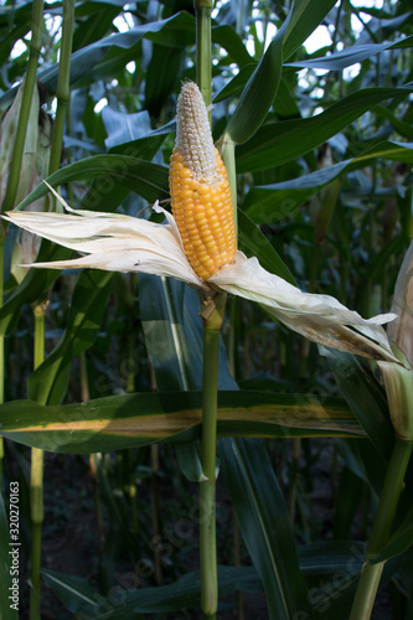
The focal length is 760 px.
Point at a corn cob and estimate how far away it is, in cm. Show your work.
Position in the image: (201, 189)
Edge pixels: (186, 84), (211, 275)
Apparent size = sqrt((211 - 186)^2 + (275 - 84)^2) = 193 px
Physical size: about 16.1 cm
Depth = focal length * physical size / apparent size = 760 * 16.1 / 193 = 63.4 cm
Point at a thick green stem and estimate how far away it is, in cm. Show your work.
Position in the image: (210, 474)
Edge pixels: (207, 323), (207, 615)
Apparent size = 615 - 323 = 292 px
Physical size: about 26.7 cm
Depth = focal length * physical size / apparent size = 760 * 26.7 / 292 = 69.5 cm
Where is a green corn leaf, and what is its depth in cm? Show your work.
Position in the image: (179, 349)
Edge pixels: (164, 279), (201, 478)
Apparent size = sqrt((201 - 164)^2 + (478 - 279)^2) = 202 px
Physical size: about 23.9 cm
Depth = focal length * physical size / apparent size = 760 * 23.9 / 202 = 89.9 cm
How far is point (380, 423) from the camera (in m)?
0.700
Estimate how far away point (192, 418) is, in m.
0.768
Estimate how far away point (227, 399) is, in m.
0.766
